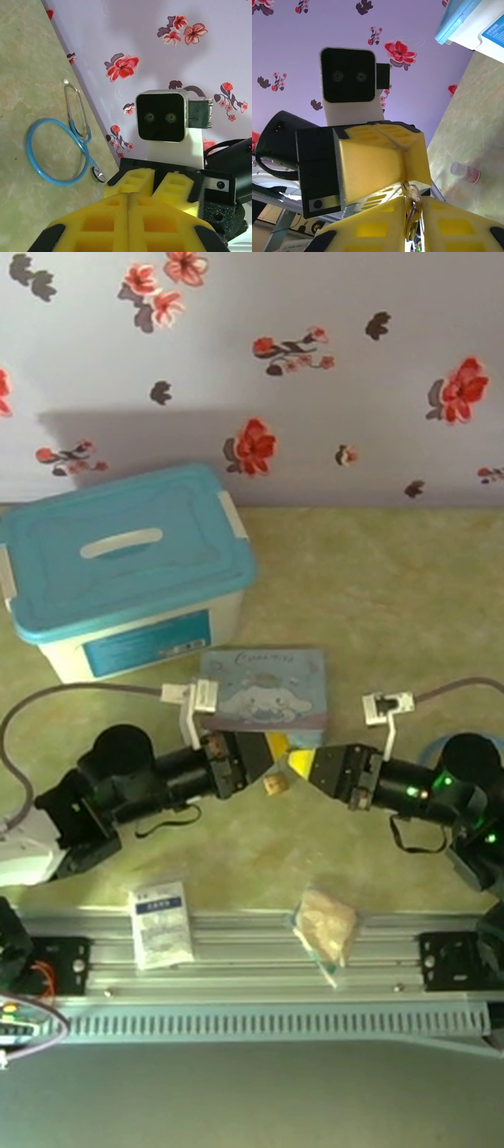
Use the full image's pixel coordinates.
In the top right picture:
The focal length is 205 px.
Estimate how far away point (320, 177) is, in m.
0.149
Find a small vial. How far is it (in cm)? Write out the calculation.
Pixel: (465, 172)
Edges: (451, 166), (479, 177)
Apparent size = sqrt((479 - 451)^2 + (177 - 166)^2) = 30 px
Actual size ≈ 5.6 cm
Distance = focal length * actual size / apparent size = 205 * 5.6 / 30 = 38.3 cm
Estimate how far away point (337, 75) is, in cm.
15.5
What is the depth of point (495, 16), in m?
0.314
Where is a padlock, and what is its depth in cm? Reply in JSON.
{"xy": [413, 194], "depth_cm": 8.6}
